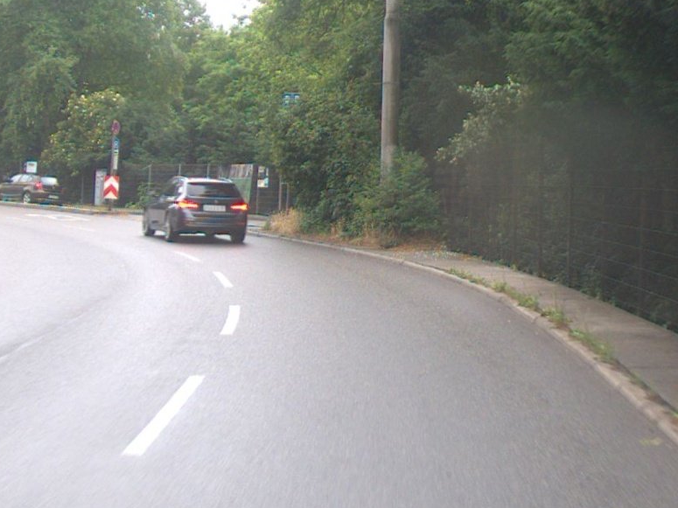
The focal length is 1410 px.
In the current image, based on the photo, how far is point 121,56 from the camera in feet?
235

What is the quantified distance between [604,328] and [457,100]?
55.6 feet

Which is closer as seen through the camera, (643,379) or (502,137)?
(643,379)

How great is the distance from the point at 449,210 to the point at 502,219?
221 inches

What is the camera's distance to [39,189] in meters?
63.8

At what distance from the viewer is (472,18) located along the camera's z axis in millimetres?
32963

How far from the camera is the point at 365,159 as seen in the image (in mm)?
31471

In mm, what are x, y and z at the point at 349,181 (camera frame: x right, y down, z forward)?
(248, -1669, 34219)

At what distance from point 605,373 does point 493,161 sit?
15696mm

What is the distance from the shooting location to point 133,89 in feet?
254

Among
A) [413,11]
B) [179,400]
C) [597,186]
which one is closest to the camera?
[179,400]

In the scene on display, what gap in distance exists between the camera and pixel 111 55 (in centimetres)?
7169

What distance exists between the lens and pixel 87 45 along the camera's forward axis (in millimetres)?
69791

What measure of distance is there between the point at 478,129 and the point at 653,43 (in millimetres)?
14370

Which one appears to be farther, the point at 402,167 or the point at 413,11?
the point at 413,11

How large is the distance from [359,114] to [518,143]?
20.4ft

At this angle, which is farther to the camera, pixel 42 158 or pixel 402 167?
pixel 42 158

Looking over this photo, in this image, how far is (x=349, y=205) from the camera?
33.9 metres

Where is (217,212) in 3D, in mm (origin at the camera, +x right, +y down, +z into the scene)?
(-2687, -874, 31696)

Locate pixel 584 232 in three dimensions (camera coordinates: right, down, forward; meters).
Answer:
(3.71, -0.31, 21.12)

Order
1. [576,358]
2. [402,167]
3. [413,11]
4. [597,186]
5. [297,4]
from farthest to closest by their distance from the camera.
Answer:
[297,4] > [413,11] > [402,167] > [597,186] > [576,358]

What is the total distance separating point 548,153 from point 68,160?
49.8m

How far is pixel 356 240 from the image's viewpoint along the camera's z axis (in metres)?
31.0
